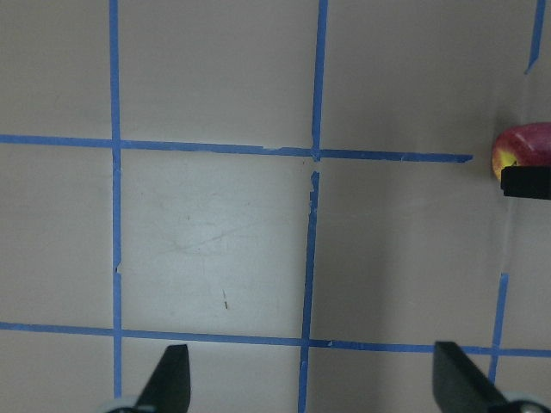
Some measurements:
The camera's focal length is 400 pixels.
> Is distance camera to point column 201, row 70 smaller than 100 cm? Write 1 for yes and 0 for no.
1
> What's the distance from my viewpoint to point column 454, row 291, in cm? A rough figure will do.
Approximately 49 cm
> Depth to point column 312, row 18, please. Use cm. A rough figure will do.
Approximately 45 cm
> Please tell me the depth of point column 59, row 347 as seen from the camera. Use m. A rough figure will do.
Approximately 0.51 m
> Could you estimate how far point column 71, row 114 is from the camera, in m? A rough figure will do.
Approximately 0.47 m
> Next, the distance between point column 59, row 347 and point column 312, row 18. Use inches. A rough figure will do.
Approximately 20 in
